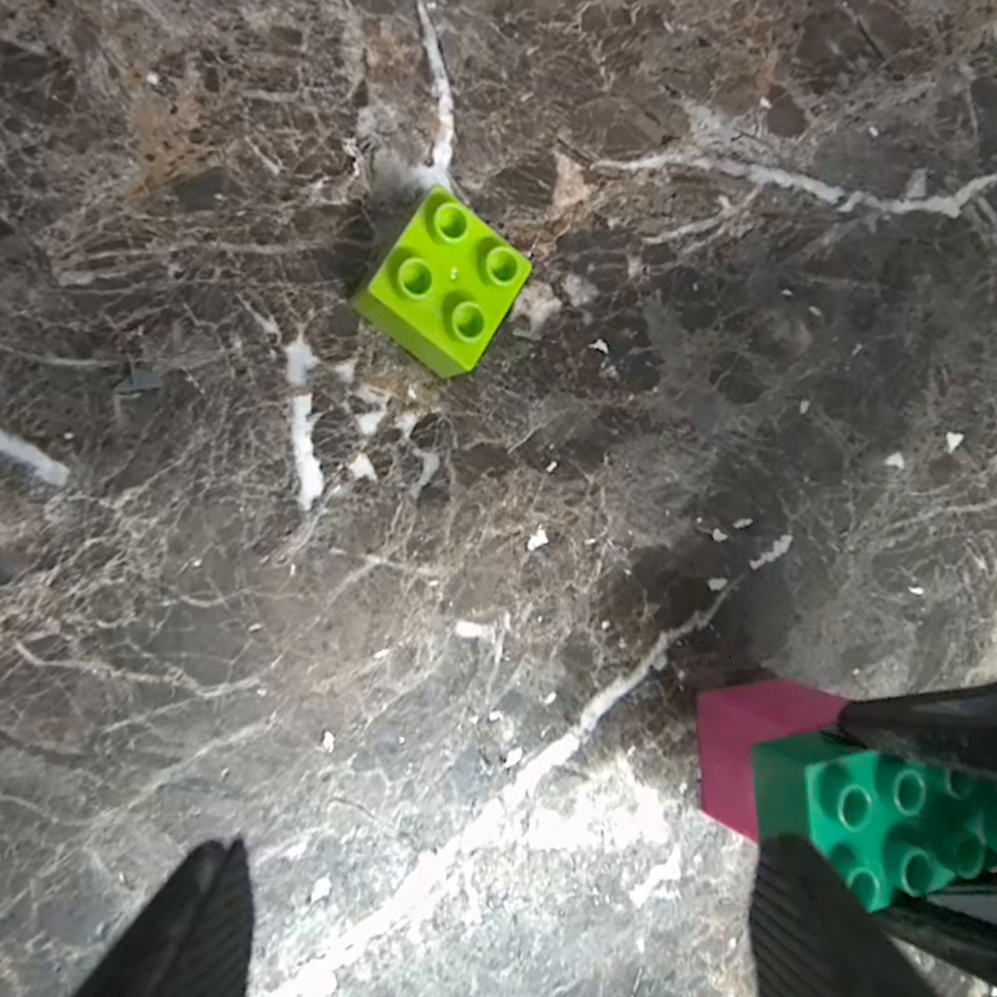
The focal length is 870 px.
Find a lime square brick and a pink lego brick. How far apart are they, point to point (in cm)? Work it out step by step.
Lime square brick: at (451, 273), depth ≈ 21.1 cm
Pink lego brick: at (762, 710), depth ≈ 22.8 cm
Difference in the image plane ≈ 13.3 cm
Depth difference = 22.8 − 21.1 = 1.7 cm
Straight-line distance = √(difference in the image plane² + depth difference²) = √(13.3² + 1.7²) = 13.4 cm
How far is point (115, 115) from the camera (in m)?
0.203
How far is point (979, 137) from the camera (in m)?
0.317
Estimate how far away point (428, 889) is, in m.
0.215
